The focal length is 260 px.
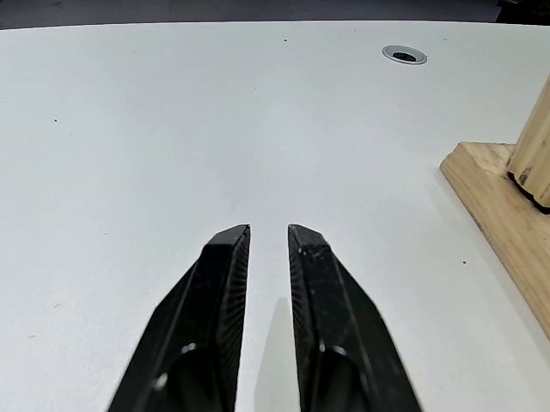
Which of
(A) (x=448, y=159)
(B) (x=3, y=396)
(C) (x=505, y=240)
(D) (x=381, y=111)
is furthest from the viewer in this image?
(D) (x=381, y=111)

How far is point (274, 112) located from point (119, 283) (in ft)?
0.625

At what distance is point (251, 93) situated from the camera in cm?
26.2

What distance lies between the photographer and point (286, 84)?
0.913 ft

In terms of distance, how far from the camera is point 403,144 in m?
0.229

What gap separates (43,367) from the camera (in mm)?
112

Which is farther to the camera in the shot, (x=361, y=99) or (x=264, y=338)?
(x=361, y=99)

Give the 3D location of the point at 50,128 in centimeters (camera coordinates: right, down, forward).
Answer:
(-17.9, -7.3, 20.8)

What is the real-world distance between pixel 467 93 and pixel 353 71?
5.18 inches

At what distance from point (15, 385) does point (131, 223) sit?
0.293ft

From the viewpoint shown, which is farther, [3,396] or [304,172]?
[304,172]

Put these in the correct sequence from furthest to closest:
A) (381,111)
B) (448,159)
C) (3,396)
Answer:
(381,111) → (448,159) → (3,396)

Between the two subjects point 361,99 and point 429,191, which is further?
point 361,99

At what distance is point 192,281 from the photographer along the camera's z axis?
6.6cm

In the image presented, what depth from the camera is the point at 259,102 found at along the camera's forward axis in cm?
25.4

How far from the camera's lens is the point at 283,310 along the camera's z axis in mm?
134

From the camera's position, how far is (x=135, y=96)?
24.2 cm

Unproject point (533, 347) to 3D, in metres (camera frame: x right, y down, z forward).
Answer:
(0.132, 0.065, 0.131)

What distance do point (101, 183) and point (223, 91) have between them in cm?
14.8

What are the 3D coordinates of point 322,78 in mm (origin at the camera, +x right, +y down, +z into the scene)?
(54, -158, 293)

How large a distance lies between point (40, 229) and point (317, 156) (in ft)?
0.627

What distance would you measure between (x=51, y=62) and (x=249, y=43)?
221mm

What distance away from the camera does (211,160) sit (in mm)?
199
